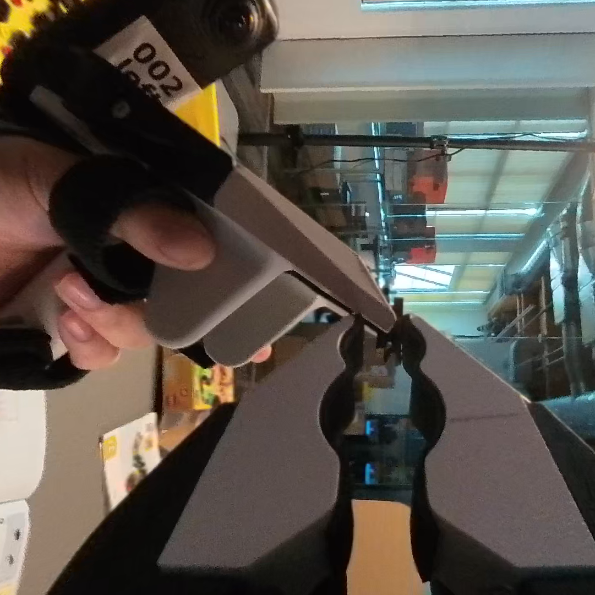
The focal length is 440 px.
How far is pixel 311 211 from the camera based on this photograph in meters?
4.667

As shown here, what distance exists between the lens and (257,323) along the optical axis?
17.7 cm

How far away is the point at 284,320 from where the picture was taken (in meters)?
0.173

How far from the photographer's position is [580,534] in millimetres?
56

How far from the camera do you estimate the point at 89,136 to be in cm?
17.2

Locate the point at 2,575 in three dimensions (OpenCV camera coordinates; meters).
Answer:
(-0.241, 0.241, 0.404)

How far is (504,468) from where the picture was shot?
0.070 meters

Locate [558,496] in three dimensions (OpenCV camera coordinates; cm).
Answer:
(4.4, 3.3, 6.3)

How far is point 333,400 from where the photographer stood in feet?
0.318

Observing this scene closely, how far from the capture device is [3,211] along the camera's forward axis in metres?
0.170

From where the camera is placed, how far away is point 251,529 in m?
0.068
